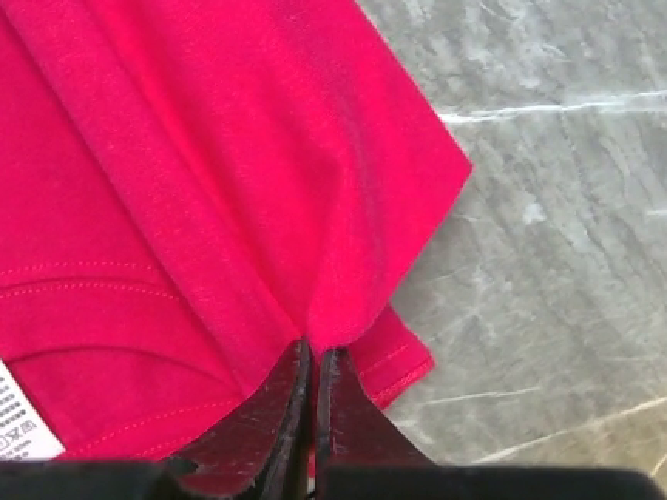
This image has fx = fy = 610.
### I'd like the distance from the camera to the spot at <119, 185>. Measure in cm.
approximately 17 centimeters

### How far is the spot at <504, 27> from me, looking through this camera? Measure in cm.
approximately 21 centimeters

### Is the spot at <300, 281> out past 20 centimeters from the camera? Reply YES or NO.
NO

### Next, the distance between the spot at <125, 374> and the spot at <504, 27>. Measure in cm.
approximately 17 centimeters

